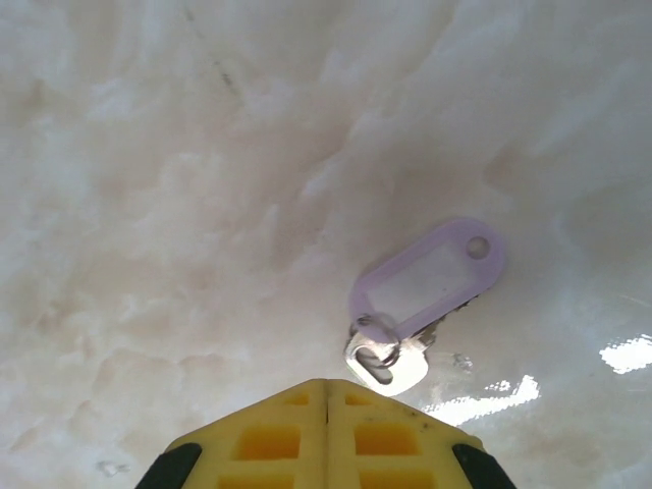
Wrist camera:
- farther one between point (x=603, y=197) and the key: the key
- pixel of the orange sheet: not in this picture
